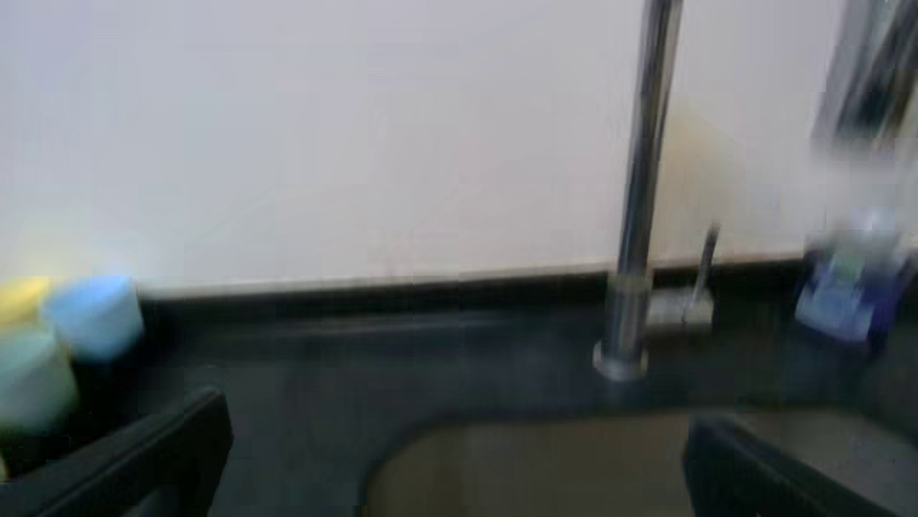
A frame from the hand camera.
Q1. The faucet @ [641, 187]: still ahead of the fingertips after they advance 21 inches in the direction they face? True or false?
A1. false

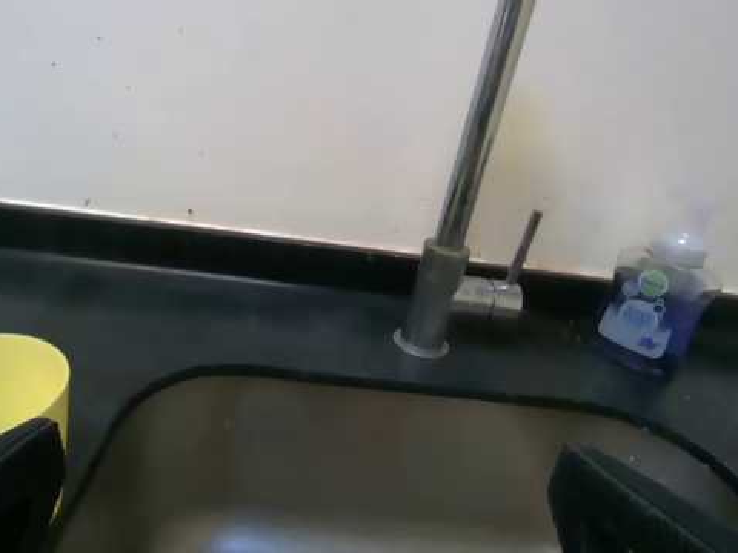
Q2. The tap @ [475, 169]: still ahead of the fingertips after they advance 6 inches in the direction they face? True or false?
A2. true

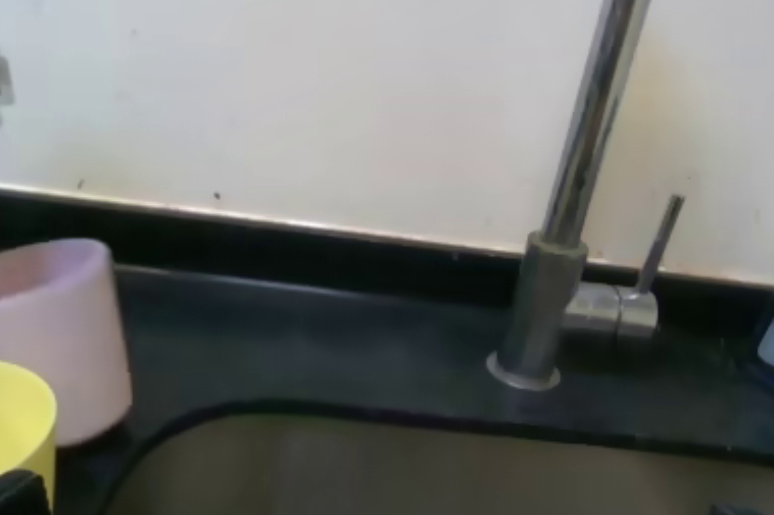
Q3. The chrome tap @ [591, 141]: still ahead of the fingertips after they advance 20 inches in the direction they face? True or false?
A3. false

